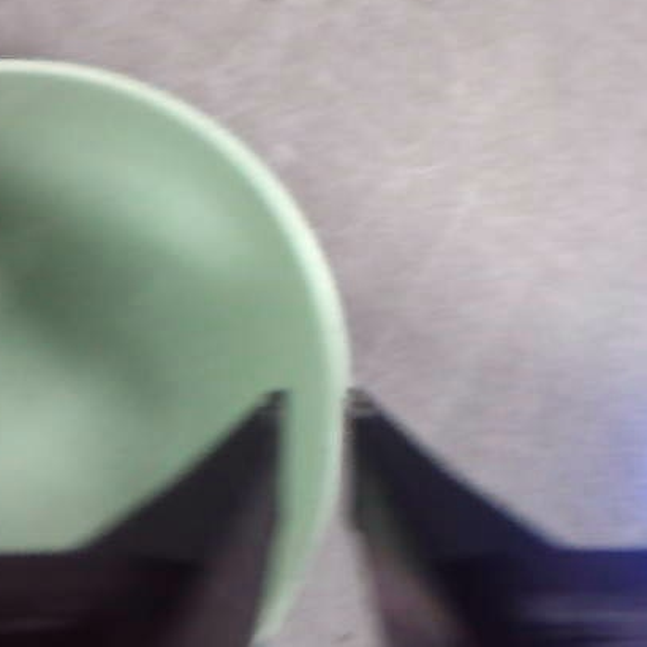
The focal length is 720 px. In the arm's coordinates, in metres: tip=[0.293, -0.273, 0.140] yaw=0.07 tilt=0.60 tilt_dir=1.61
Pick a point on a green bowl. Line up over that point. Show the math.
Green bowl: at (60, 279)
Spot straight below the gripper: (312, 423)
Offset right in the image ≈ -0.081 m
Offset up in the image ≈ 0.047 m
Image right, in the arm's axes = (cos(yaw), sin(yaw)) = (cos(0.07), sin(0.07)) = (0.998, 0.070)
Image up, in the arm's axes = (-sin(yaw), cos(yaw)) = (-0.070, 0.998)
Move = offset right × image right + offset up × image up = -0.081 × (0.998, 0.070) + 0.047 × (-0.070, 0.998) = (-0.084, 0.041) m
New position = tip + move = (0.293, -0.273) + (-0.084, 0.041) = (0.209, -0.232) m
Length of the move = √((-0.084)² + 0.041²) = 0.093 m
Lined up to begin with (within 0.02 m)? 0.093 ≥ 0.02, so no
